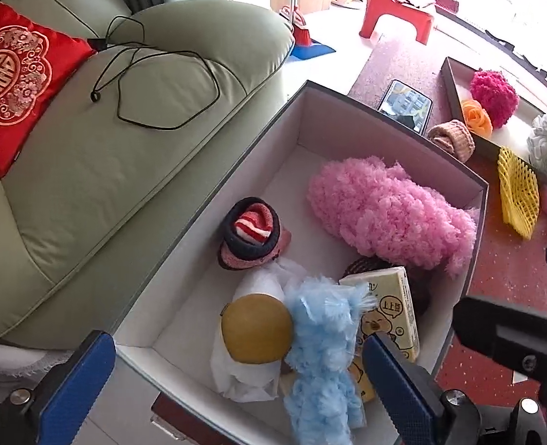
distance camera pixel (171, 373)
202 mm
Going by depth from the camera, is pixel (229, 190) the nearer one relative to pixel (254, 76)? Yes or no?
Yes
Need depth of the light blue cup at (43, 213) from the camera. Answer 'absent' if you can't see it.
absent
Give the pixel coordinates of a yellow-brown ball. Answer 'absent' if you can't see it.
(257, 328)
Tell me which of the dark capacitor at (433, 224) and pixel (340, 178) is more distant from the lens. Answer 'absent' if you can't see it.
absent
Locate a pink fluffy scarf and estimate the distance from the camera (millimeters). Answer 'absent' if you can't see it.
(386, 211), 225 mm
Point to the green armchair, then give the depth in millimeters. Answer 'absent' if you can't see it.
(80, 157), 444 mm
